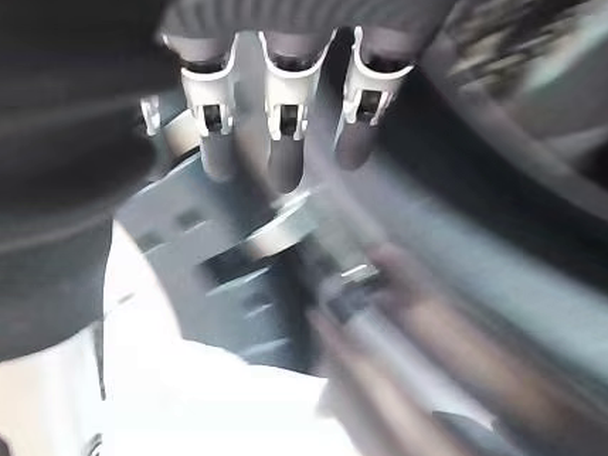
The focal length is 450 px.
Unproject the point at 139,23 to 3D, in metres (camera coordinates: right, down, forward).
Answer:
(-0.021, -0.025, 0.057)

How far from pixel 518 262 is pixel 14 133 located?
19.8 cm

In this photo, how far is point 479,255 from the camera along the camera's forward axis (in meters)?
0.209

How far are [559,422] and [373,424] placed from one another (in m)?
0.074

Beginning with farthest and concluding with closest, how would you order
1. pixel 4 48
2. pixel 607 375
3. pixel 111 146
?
pixel 607 375
pixel 111 146
pixel 4 48

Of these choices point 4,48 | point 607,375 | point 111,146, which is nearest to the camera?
point 4,48

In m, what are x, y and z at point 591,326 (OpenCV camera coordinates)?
(0.108, 0.039, 0.187)

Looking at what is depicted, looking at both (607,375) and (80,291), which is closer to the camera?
(80,291)

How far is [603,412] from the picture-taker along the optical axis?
175 mm

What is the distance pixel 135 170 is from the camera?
7.3 centimetres

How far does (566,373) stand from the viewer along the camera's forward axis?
0.184 meters

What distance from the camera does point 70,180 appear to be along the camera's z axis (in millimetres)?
65

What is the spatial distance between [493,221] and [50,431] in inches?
7.67

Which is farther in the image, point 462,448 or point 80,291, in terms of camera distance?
point 462,448

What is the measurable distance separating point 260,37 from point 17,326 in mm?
145

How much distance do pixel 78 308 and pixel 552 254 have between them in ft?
0.629

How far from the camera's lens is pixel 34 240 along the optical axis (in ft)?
0.213

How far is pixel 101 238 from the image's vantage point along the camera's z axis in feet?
0.264

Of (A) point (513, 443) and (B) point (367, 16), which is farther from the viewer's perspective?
(A) point (513, 443)

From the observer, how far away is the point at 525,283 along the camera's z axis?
0.658ft

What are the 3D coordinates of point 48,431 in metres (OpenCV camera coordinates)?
(-0.061, 0.049, 0.095)

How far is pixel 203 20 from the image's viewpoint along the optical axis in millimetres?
69

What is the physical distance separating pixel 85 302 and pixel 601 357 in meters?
0.182
